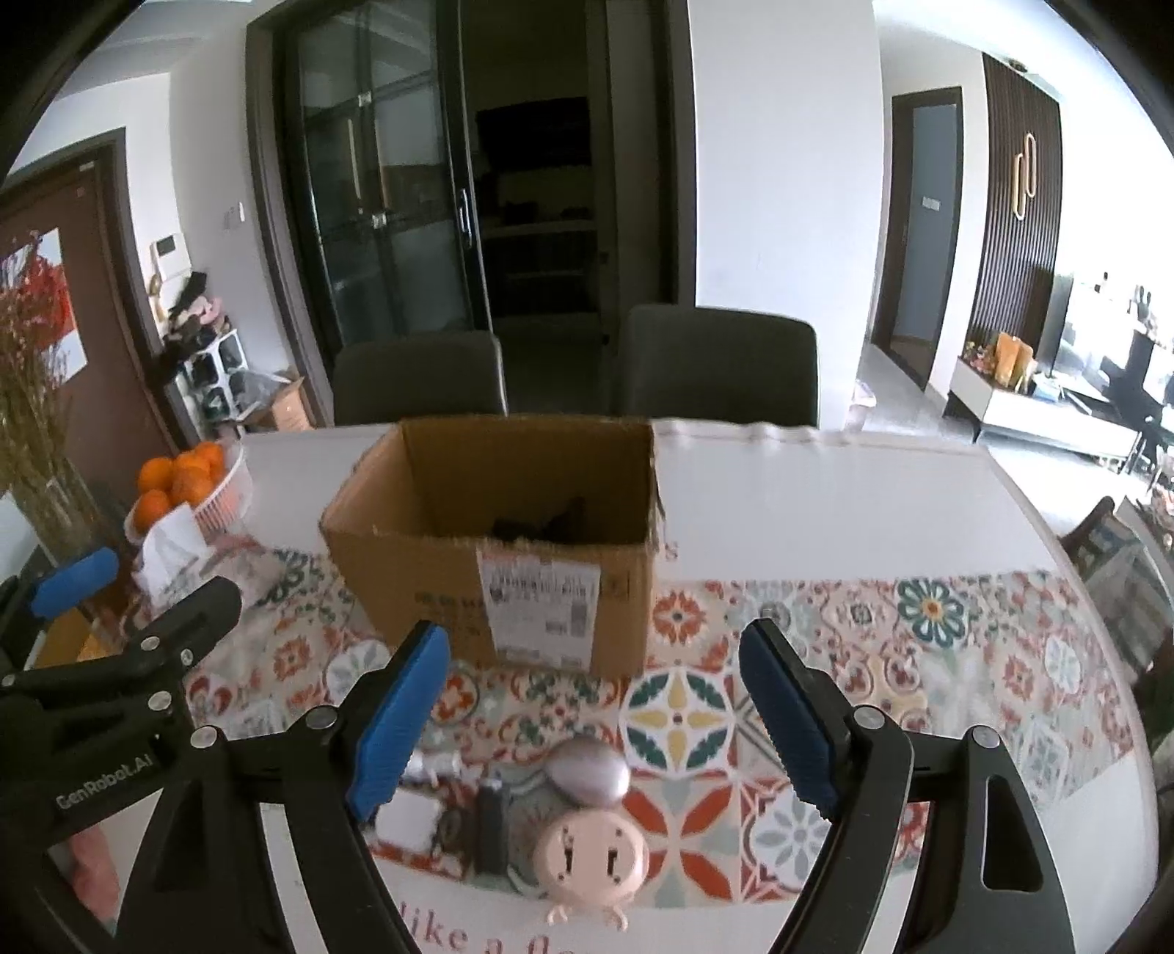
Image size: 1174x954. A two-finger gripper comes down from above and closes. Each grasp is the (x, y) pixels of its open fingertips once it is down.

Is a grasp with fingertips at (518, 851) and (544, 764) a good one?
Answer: No

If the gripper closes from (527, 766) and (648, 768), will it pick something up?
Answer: Yes

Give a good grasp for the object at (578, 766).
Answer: [[531, 785], [641, 761]]

